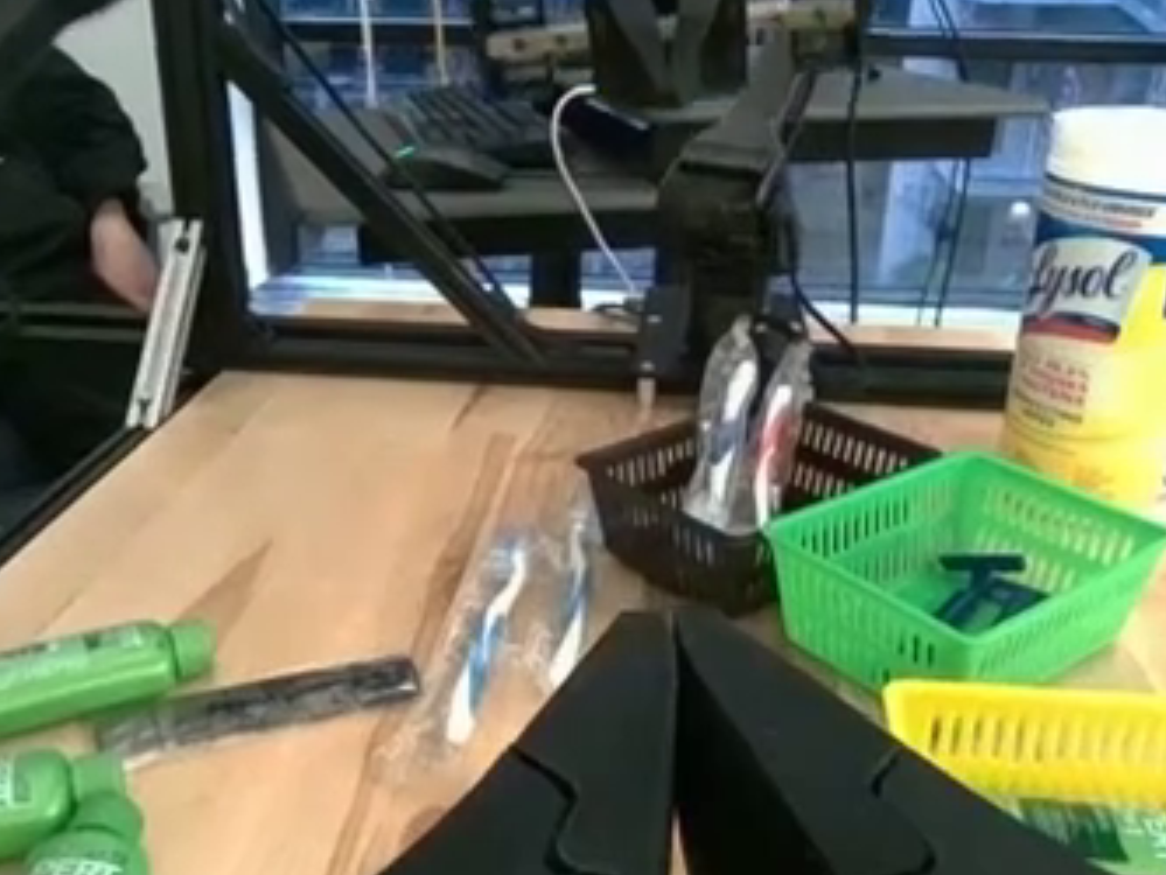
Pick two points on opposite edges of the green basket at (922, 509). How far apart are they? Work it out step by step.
Real size ≈ 16.3 cm
Opposite edges: (780, 576), (1158, 560)
Size in pixels = √((1158 - 780)² + (576 - 560)²) = 378 px
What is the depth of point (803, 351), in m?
0.643
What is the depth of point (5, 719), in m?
0.436
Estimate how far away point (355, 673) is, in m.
0.486
